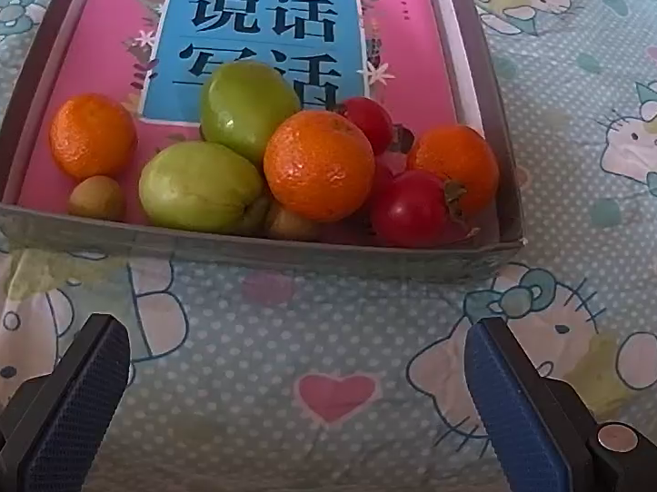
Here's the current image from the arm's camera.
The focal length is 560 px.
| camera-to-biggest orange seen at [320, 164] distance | 7.7 inches |
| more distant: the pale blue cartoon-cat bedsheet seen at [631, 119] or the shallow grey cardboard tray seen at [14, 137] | the pale blue cartoon-cat bedsheet |
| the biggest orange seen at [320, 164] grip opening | 1.6 inches |
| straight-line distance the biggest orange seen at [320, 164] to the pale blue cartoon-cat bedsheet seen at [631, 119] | 9.7 inches |
